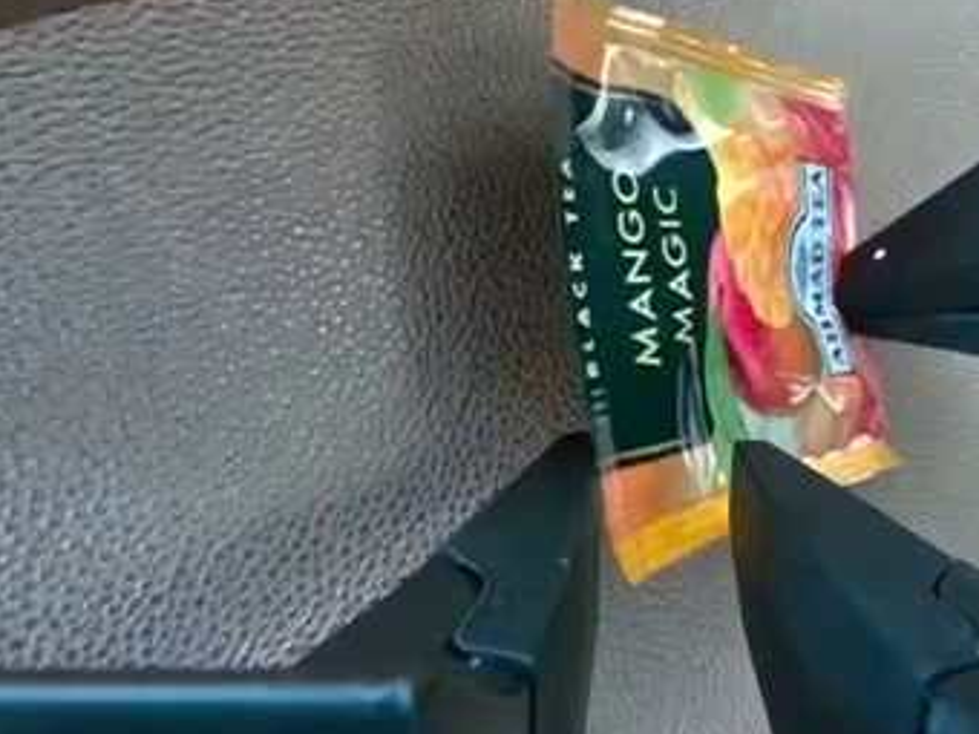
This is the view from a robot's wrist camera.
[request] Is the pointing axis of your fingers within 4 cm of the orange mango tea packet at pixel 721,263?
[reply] Yes.
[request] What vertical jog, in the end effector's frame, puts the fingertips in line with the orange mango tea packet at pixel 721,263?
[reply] Up 0.8 in.
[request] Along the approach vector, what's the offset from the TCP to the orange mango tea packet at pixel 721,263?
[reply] 0.9 in.
